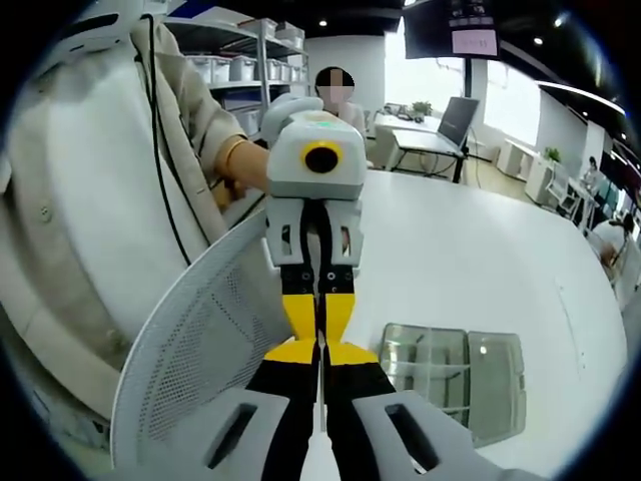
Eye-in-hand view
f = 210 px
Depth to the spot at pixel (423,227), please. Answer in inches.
18.0 inches.
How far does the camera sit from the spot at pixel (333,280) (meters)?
0.144 meters.
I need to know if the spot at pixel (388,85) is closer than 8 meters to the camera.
Yes.
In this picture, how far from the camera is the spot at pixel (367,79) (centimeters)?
334.3 centimeters.
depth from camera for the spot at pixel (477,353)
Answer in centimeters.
20.0 centimeters.
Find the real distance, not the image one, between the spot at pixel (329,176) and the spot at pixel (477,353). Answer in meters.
0.287 meters.
